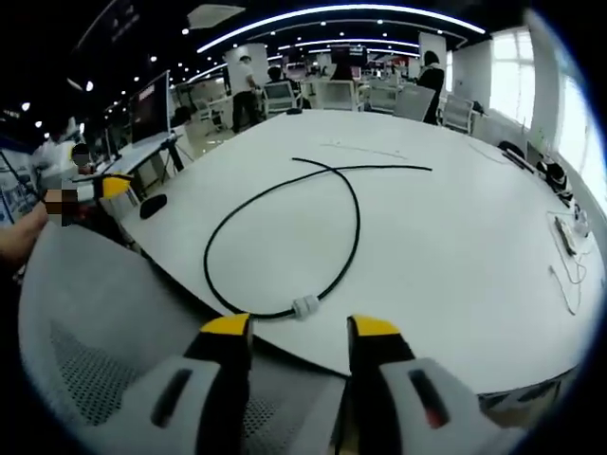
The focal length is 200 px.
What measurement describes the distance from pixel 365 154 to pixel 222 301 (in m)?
0.530

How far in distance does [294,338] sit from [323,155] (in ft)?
1.599

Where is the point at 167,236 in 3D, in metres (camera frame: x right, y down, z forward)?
(-0.302, 0.015, 0.370)

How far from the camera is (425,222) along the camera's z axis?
32.3 centimetres

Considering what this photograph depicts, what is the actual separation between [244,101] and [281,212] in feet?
12.542

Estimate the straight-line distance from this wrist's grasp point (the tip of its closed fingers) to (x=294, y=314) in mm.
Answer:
118

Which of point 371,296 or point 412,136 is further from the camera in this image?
point 412,136

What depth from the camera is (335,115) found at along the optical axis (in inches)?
37.36

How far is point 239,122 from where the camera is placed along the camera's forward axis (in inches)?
140.38

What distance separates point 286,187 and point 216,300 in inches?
11.25

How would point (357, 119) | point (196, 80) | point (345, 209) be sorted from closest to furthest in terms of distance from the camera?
point (345, 209) < point (357, 119) < point (196, 80)

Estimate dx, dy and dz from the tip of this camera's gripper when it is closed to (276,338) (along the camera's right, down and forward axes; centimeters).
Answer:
(-3.6, 6.9, 8.7)

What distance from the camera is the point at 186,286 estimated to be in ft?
0.901

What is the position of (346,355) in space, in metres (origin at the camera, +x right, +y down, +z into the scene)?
(0.049, 0.143, 0.190)

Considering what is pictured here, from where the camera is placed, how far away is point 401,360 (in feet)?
0.199

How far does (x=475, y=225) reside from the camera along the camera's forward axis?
0.299 meters

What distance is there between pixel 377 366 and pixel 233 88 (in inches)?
168.04

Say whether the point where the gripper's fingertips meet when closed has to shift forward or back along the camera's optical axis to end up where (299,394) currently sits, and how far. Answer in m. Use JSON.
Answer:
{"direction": "forward", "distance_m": 0.032}

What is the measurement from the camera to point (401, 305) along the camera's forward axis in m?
0.223

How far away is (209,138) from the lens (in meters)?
3.809

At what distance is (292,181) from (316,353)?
36.5 cm

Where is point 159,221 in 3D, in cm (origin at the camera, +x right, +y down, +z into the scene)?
(-36.8, -2.2, 41.7)

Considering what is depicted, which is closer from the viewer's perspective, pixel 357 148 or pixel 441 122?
pixel 357 148

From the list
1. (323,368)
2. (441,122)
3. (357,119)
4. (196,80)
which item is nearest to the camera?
(323,368)

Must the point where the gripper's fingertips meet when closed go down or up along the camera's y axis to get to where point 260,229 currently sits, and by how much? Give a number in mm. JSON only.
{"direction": "up", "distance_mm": 62}

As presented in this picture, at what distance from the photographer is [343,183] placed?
435 millimetres

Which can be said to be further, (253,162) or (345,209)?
(253,162)
